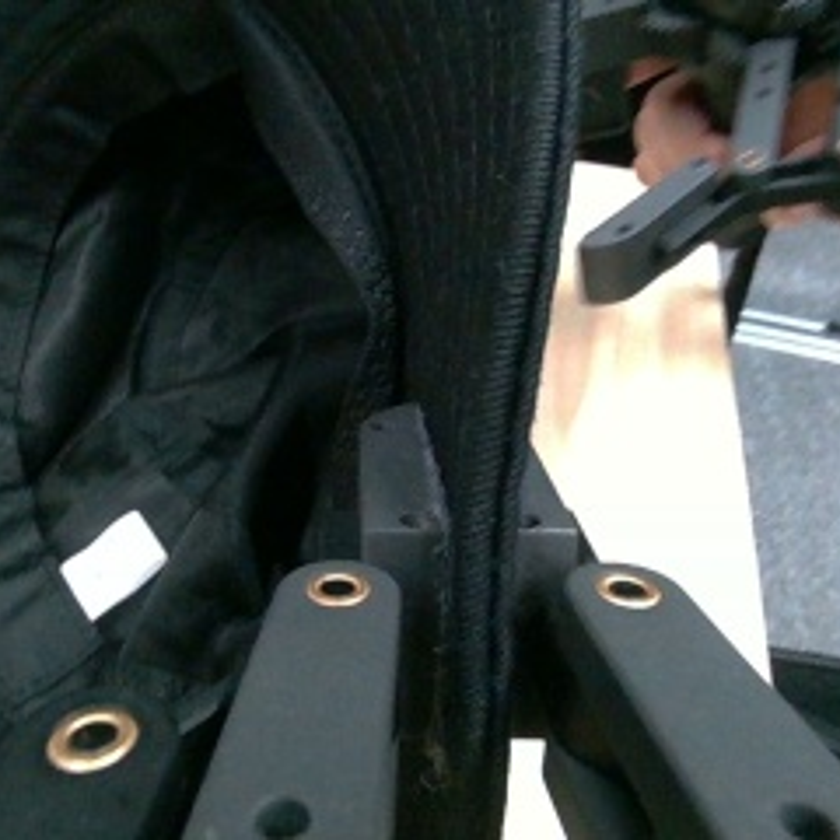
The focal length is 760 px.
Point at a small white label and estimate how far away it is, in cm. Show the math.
Location: (124, 558)
Endpoints: (75, 594), (151, 537)
Size in pixels = sqrt((151 - 75)^2 + (594 - 537)^2) = 95 px
True size: about 2.8 cm
Distance = focal length * true size / size in pixels = 760 * 2.8 / 95 = 22.4 cm
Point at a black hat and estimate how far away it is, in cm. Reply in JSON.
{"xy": [92, 358], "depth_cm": 25.8}
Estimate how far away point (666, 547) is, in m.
0.26
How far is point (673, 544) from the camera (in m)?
0.26
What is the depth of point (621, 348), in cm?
32.5
